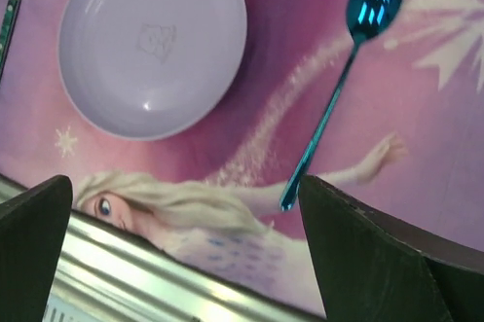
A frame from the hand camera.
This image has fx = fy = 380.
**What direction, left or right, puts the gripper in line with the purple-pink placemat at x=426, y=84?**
right

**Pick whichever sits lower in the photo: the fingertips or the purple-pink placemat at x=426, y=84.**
the fingertips

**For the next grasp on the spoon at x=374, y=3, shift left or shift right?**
right

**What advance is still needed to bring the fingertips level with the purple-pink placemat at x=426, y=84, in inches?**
5.4

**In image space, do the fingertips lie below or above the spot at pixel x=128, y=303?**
above

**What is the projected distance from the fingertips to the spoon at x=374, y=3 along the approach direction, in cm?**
18.5

